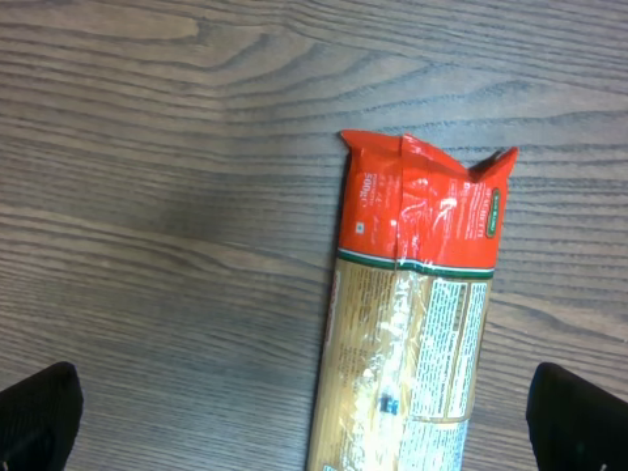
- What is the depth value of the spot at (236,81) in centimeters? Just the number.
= 23.9
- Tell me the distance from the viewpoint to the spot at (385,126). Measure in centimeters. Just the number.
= 24.2
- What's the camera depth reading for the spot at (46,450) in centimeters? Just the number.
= 8.4
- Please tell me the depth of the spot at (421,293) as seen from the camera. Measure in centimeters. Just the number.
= 21.4
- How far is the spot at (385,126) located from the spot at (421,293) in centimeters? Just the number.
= 9.6
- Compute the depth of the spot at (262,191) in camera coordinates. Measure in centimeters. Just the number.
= 24.6
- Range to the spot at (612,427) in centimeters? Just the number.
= 6.5
